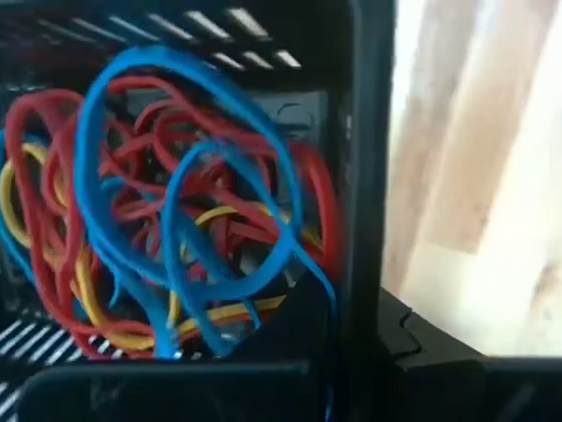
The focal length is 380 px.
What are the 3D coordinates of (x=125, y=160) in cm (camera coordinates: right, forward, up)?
(-6.4, 16.1, 2.1)

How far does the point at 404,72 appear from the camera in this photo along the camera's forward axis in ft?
0.860

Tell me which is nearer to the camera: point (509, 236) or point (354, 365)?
point (354, 365)

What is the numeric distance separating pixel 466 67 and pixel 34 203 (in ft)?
0.863

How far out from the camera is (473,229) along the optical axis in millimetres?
266

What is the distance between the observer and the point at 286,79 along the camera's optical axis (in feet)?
0.540

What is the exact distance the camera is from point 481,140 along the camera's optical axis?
0.252 metres

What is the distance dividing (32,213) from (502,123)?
0.277m

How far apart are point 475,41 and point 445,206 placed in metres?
0.112

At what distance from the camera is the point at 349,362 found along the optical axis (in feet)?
0.224

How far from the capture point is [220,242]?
15.1 centimetres

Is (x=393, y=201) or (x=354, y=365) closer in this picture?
(x=354, y=365)

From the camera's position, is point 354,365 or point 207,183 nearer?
point 354,365

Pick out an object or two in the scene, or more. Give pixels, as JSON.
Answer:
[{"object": "black bin", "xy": [349, 176]}]

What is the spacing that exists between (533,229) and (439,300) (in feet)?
0.277

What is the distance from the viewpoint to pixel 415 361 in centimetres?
5.5

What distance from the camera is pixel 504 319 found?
27.1cm

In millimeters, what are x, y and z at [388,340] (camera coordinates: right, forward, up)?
(18, 64, -22)
